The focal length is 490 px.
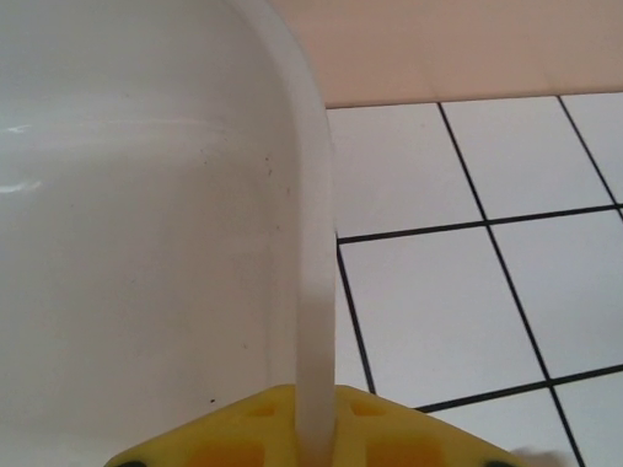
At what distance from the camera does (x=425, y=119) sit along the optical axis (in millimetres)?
339

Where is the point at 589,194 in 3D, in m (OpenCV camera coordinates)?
(0.189, -0.026, 0.331)

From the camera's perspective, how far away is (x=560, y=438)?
0.837 ft

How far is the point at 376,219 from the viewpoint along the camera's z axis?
0.297 metres

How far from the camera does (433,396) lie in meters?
0.255

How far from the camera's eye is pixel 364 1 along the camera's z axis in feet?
0.843

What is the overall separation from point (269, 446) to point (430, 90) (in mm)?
307

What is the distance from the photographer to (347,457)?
2.55 inches

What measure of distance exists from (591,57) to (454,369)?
240 mm

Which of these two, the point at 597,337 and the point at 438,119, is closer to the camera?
the point at 597,337

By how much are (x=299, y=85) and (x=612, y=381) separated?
0.275 m

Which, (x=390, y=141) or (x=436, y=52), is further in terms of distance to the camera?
(x=390, y=141)

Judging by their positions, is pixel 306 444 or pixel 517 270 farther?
pixel 517 270

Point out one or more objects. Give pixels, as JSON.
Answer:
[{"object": "white tub", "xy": [95, 243]}]

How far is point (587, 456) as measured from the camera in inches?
9.96

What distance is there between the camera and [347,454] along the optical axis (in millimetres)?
66

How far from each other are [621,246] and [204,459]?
1.080 ft

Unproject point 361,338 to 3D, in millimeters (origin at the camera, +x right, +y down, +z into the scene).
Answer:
(27, 57, 264)
